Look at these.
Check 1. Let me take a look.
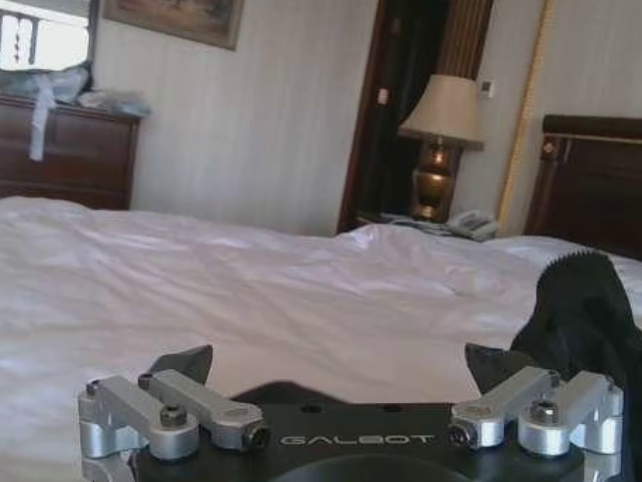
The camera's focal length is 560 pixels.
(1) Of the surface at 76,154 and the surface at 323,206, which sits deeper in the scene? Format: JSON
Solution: {"result": "surface at 323,206"}
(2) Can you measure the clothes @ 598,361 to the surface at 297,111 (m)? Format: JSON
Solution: {"result_m": 3.56}
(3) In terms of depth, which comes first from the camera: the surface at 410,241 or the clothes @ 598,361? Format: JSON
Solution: {"result": "clothes @ 598,361"}
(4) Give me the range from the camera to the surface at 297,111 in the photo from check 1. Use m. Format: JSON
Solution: {"result_m": 3.82}
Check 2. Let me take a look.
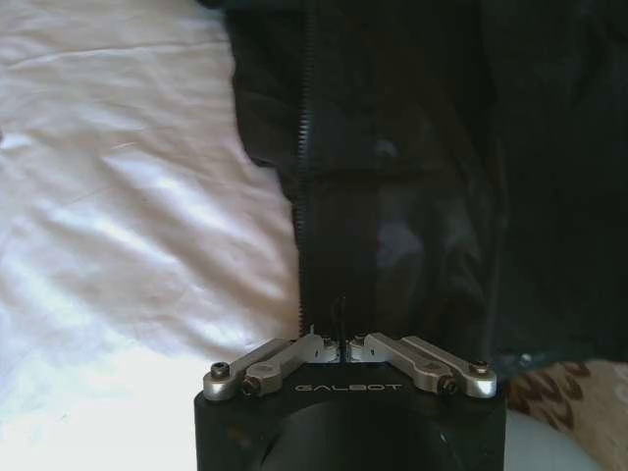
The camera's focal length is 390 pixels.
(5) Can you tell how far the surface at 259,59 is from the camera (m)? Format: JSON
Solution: {"result_m": 0.37}
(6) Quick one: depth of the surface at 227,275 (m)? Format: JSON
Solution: {"result_m": 0.26}
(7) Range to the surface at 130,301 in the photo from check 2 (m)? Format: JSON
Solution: {"result_m": 0.24}
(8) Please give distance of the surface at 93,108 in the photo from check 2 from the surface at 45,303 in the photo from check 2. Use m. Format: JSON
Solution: {"result_m": 0.15}
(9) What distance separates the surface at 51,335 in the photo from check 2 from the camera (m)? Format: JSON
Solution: {"result_m": 0.23}
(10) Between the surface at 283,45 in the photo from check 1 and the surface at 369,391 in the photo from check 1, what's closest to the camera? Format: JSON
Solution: {"result": "surface at 369,391 in the photo from check 1"}
